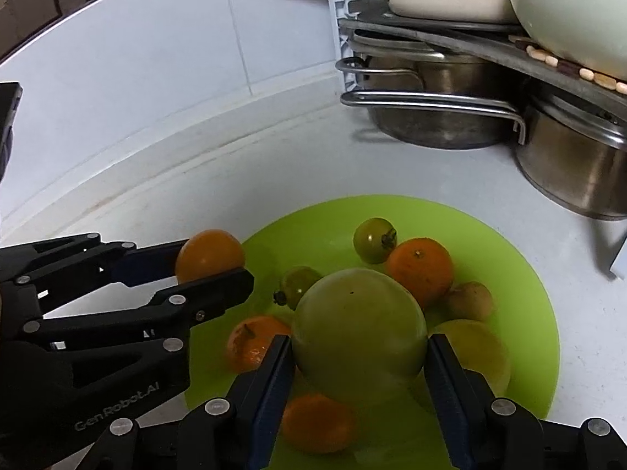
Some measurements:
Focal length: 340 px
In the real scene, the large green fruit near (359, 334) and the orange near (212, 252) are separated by 92mm, point to point.
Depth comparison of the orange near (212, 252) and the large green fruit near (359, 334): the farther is the orange.
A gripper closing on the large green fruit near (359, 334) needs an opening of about 45mm.
